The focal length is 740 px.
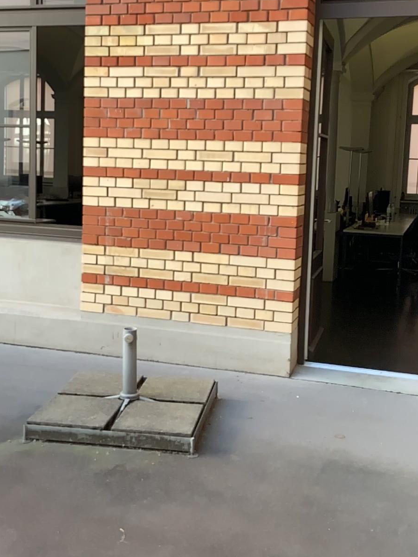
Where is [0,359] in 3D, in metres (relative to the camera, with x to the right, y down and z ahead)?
(-1.39, 0.54, 4.99)

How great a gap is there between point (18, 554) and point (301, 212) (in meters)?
2.86

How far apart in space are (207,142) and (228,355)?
4.68 ft

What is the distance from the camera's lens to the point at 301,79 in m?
4.70

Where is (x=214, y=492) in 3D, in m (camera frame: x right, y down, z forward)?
(0.02, 0.91, 3.26)

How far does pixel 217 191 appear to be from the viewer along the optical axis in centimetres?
494

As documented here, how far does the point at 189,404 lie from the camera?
409 centimetres

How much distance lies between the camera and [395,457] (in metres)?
3.69

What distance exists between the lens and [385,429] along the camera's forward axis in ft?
13.3

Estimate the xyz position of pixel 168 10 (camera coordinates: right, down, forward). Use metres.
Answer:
(-0.27, -1.80, 4.88)

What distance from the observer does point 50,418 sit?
3.87 metres

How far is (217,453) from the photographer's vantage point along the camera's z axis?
3658 millimetres

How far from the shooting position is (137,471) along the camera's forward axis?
343 cm

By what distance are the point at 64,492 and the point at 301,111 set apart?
2780 mm

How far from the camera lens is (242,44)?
4.75m
